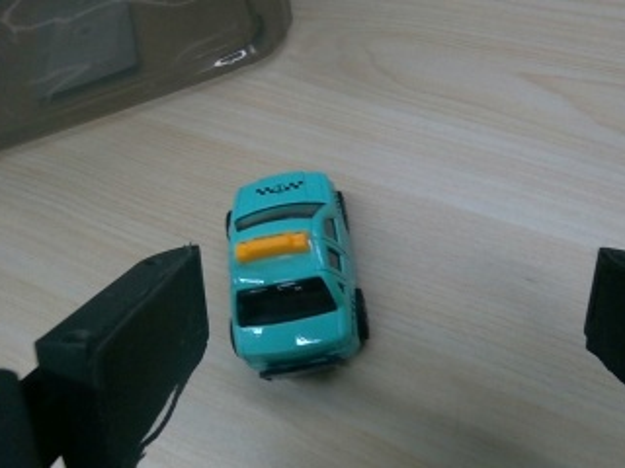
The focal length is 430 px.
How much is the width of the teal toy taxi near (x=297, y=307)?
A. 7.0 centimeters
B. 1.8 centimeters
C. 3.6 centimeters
C
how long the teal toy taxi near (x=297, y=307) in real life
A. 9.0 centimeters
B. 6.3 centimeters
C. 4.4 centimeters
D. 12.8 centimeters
B
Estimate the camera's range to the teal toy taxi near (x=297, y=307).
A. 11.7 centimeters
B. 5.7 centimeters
A
